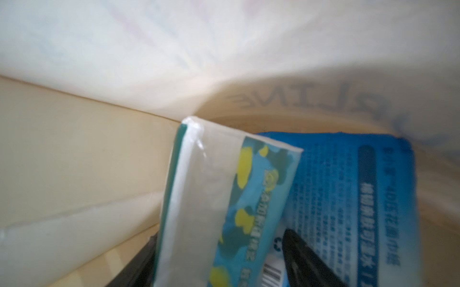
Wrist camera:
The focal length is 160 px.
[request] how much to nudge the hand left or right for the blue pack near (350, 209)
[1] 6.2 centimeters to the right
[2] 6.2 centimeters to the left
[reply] [1] 6.2 centimeters to the right
